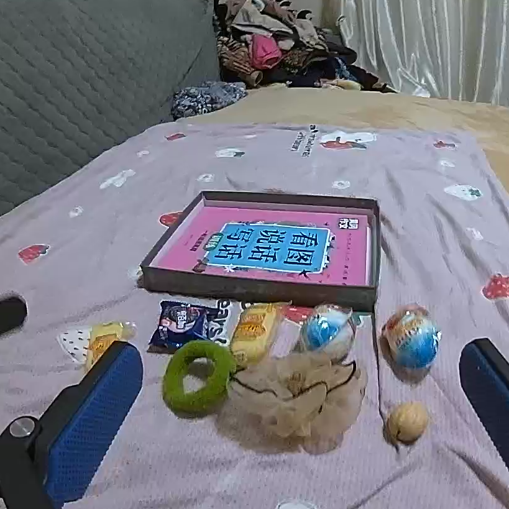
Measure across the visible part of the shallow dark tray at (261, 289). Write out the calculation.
Real size ≈ 31.9 cm
Edges: (159, 240), (380, 256)
Size in the image = √((380 − 159)² + (256 − 240)²) = 222 px
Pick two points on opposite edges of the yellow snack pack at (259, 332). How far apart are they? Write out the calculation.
Real size ≈ 4.1 cm
Edges: (237, 323), (274, 339)
Size in the image = √((274 − 237)² + (339 − 323)²) = 40 px
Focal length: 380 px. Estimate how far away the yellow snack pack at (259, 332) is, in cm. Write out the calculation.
Depth = focal length × real size / size in the image = 380 × 4.1 / 40 = 38.9 cm
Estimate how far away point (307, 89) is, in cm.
174.9
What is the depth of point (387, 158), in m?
0.833
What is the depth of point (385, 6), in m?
2.268
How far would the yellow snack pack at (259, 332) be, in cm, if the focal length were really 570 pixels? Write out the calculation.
Depth = focal length × real size / size in the image = 570 × 4.1 / 40 = 58.4 cm
